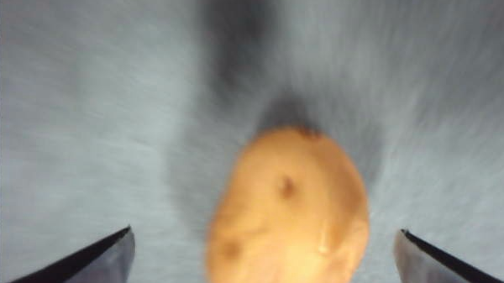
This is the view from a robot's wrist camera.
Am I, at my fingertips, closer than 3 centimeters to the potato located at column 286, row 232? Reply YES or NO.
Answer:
YES.
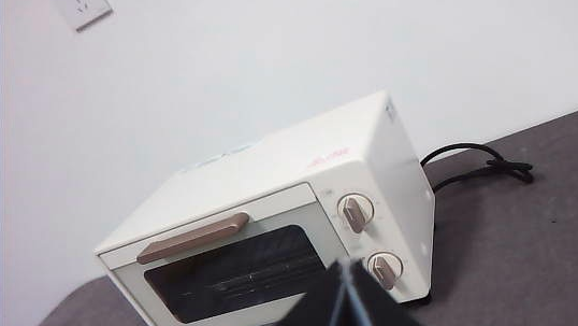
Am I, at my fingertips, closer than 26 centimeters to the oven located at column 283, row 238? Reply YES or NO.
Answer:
NO.
